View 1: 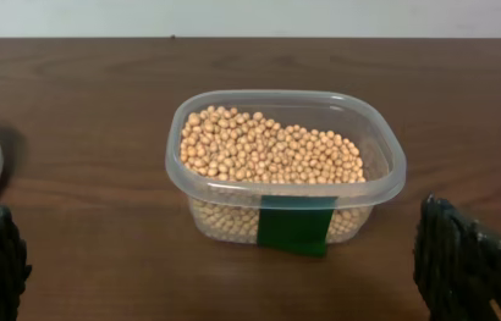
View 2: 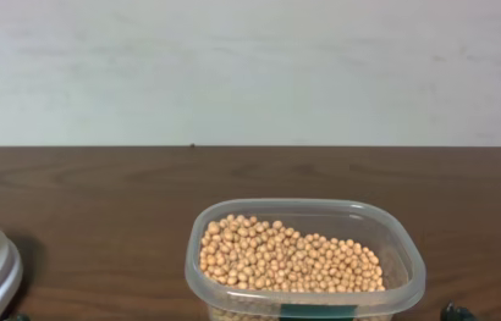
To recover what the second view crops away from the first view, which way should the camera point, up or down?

down

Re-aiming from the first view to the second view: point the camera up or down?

up

